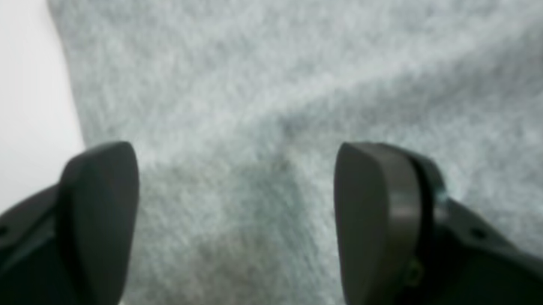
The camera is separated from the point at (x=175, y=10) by 8 in.
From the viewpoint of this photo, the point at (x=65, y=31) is 8 in away.
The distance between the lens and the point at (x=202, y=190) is 6 in.
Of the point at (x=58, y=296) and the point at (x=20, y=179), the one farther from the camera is the point at (x=20, y=179).
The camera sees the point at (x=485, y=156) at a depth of 6 in.
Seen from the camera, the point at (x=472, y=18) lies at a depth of 6 in.
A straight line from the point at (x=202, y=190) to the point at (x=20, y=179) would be 4 in long.
